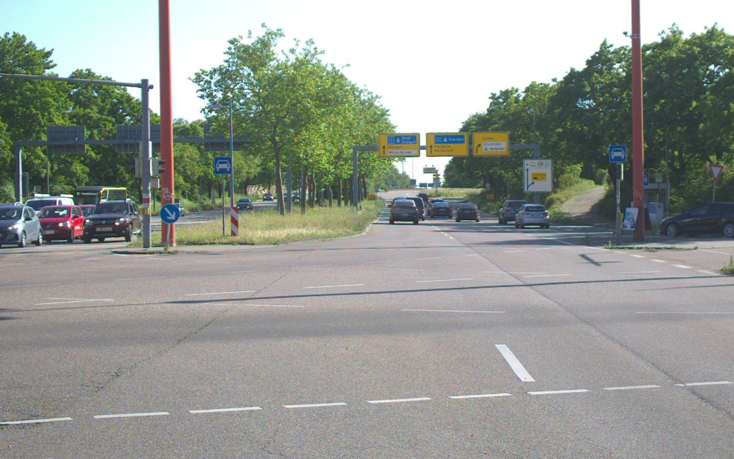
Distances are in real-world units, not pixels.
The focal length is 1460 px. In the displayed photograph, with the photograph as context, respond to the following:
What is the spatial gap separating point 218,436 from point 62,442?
102 cm

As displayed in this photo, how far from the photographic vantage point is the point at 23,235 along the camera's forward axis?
50.6 metres

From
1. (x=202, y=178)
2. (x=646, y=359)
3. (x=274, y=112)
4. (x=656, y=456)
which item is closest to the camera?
(x=656, y=456)

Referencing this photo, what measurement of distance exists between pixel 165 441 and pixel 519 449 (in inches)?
92.2

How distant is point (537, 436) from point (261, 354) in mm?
5408

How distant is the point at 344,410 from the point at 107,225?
4456cm

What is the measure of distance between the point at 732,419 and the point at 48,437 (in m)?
4.86

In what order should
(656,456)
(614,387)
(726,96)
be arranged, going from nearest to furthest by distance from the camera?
1. (656,456)
2. (614,387)
3. (726,96)

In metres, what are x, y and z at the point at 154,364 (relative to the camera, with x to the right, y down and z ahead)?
(-2.00, 1.27, 13.75)

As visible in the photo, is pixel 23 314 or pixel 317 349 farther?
pixel 23 314

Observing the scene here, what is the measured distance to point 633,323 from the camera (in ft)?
60.3

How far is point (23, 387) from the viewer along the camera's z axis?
40.1 feet

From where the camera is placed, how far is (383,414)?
35.2 feet

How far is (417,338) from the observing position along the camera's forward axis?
16457 millimetres

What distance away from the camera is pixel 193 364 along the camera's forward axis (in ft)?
45.3

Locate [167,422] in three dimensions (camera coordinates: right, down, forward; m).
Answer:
(-1.43, 1.37, 10.43)

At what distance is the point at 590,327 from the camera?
1780 centimetres

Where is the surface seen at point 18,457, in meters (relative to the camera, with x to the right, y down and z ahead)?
(-2.14, 1.39, 8.98)

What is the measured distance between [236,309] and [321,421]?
1012 centimetres

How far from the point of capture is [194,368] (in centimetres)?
1355

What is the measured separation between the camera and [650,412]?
35.8ft

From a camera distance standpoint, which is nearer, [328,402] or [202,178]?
[328,402]

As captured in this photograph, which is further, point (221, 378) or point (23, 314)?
point (23, 314)
